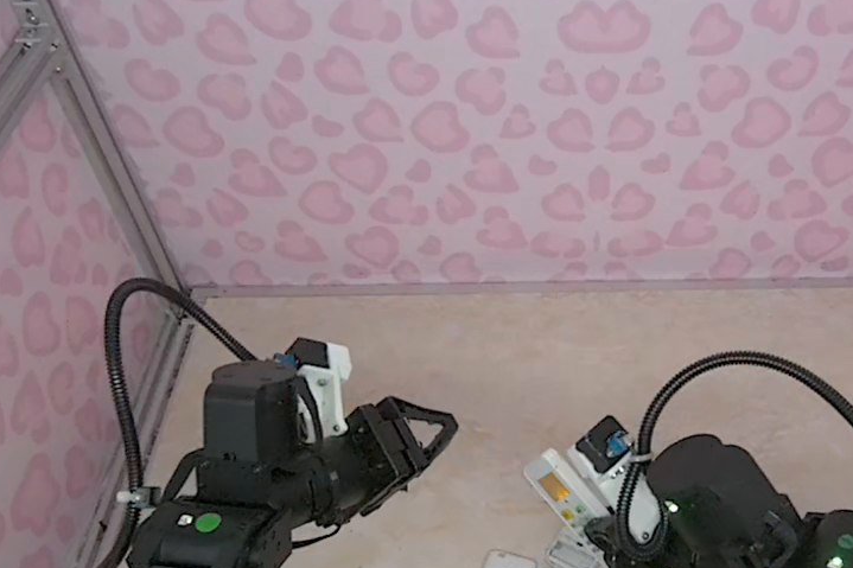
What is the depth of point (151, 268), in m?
1.185
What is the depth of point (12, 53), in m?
0.897
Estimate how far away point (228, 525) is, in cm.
55.5
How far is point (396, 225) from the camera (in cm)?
117.9
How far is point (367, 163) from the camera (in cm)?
110.6
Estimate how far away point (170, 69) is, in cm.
100.4
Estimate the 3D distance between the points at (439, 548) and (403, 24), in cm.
57.8
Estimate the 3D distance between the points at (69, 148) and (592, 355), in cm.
66.9
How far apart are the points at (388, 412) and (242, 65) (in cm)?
52.4
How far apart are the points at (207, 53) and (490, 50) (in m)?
0.314
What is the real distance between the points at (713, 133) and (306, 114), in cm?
49.0
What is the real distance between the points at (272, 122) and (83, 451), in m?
0.449
